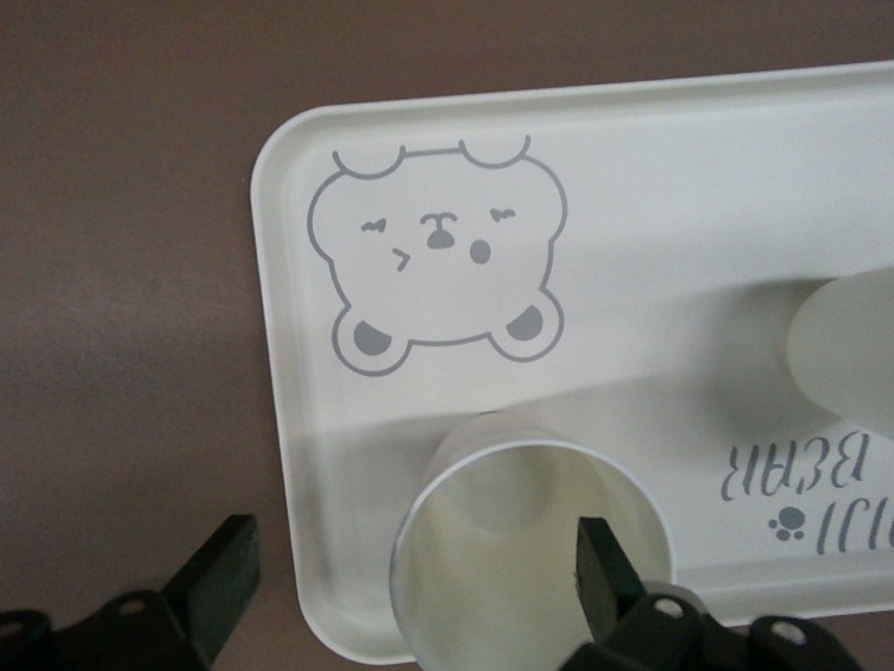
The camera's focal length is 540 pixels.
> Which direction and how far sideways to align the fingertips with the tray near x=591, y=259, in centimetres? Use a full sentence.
The horizontal offset in the image from the tool tip to the tray is 6.7 centimeters right.
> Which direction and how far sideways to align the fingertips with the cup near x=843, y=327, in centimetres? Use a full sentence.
The horizontal offset in the image from the tool tip to the cup near x=843, y=327 is 15.0 centimeters right.
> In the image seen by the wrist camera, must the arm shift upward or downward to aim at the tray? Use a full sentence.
As shown by the wrist cam, the gripper reaches the tray in aim by moving up.
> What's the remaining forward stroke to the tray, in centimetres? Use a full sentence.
The forward distance from the fingertips along the tool axis to the tray is 6.4 centimeters.
